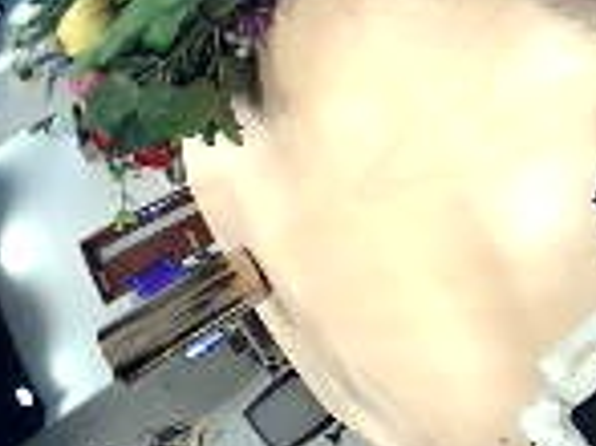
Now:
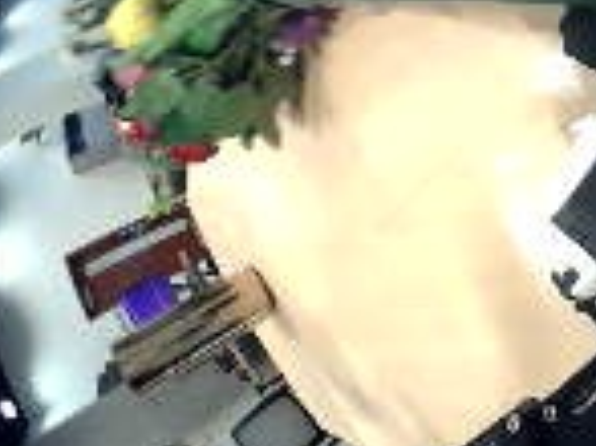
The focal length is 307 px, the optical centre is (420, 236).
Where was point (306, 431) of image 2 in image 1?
[317, 412]
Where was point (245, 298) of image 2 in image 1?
[241, 278]
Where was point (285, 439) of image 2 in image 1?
[298, 418]
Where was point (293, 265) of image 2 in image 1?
[282, 248]
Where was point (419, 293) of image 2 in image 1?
[407, 280]
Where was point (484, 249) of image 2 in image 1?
[482, 226]
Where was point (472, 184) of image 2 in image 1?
[464, 138]
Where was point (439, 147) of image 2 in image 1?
[421, 91]
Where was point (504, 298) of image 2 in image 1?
[508, 290]
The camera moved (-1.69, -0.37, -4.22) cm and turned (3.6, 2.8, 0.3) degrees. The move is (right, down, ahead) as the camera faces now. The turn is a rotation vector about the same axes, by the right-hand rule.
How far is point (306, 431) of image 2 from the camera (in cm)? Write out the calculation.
Same point in image 1: (317, 412)
Lens distortion: too large to triangulate
Estimated depth ≈ 171.8 cm
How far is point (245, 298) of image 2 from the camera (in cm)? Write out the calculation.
Same point in image 1: (241, 278)
Lens distortion: too large to triangulate
Estimated depth ≈ 46.0 cm
